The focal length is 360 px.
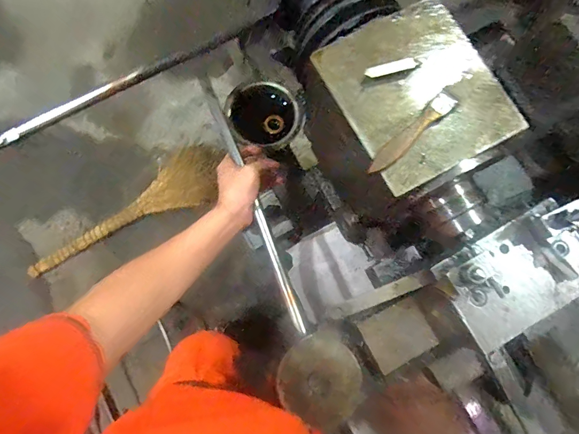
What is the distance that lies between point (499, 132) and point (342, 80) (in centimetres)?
16.2

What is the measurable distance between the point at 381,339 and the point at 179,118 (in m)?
1.368

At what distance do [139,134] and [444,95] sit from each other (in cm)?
143.3

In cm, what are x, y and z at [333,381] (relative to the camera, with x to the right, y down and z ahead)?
(5.3, 19.7, 42.6)

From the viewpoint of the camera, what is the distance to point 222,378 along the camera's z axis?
0.482 metres

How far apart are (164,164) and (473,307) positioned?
1237mm

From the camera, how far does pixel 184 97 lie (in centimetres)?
148.4

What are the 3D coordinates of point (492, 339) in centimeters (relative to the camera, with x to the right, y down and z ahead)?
(23.3, 14.0, 40.4)

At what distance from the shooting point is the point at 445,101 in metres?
0.340

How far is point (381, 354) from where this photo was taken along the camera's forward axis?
1.438ft

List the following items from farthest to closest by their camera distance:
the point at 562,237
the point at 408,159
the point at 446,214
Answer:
the point at 562,237 → the point at 446,214 → the point at 408,159

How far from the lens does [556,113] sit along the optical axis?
475 millimetres

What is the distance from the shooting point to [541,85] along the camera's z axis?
0.486m

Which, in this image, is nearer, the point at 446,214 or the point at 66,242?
the point at 446,214

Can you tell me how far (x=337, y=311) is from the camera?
44.1 cm

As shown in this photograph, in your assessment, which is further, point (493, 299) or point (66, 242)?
point (66, 242)

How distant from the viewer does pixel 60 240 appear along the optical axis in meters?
1.367

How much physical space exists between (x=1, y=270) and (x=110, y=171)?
1.780 feet

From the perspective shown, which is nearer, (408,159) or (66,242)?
(408,159)

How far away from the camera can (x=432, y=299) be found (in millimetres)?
437

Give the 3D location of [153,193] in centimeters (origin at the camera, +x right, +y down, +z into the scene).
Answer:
(-51.6, -8.9, 137.4)

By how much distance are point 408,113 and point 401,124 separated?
1.3 centimetres

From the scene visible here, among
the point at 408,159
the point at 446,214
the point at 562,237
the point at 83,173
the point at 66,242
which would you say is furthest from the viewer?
the point at 83,173
